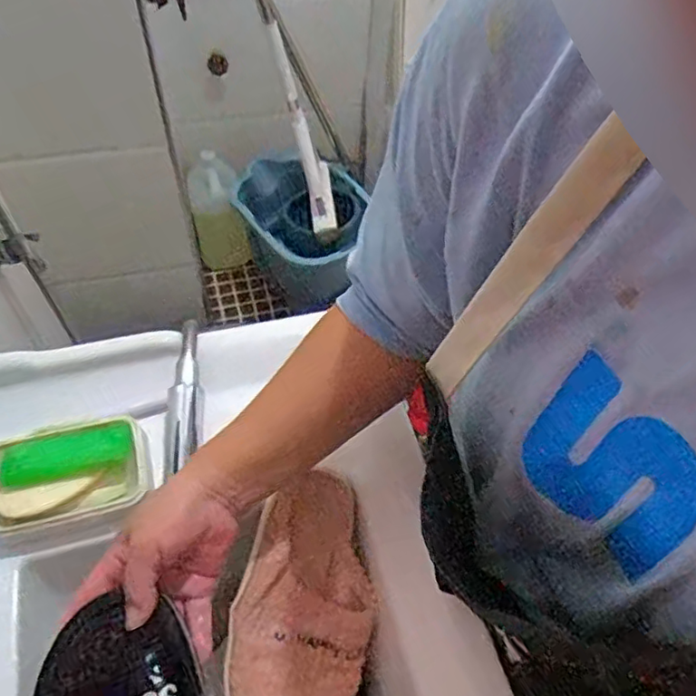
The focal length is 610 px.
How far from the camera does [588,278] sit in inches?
9.17

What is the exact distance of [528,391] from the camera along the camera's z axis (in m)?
0.26

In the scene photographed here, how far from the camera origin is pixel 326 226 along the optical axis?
1.40 meters

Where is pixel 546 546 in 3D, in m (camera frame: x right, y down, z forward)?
(0.093, 0.092, 0.278)

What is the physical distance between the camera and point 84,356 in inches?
22.17

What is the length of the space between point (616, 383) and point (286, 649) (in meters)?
0.39

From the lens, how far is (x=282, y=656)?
49.6 cm

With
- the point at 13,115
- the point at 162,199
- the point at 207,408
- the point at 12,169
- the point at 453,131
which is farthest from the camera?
the point at 162,199

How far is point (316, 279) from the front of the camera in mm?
1717

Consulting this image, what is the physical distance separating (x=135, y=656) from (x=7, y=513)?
6.31 inches

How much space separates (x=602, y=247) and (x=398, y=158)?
128mm

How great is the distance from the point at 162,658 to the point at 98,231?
1184mm

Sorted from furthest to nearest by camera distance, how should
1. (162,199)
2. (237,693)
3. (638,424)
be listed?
(162,199), (237,693), (638,424)

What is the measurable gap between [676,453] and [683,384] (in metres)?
0.03

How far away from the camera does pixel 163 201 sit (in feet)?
5.01

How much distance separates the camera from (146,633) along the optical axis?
0.42 m

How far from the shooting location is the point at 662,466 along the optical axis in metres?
0.23

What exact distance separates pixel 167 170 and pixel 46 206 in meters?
0.32

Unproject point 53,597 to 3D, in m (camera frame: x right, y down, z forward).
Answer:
(-0.239, 0.203, 0.496)

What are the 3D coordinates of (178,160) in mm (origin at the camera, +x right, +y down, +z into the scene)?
(-419, -464, 1550)

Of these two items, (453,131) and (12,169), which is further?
(12,169)

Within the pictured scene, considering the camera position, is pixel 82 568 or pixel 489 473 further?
pixel 82 568

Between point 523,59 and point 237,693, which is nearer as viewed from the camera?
point 523,59
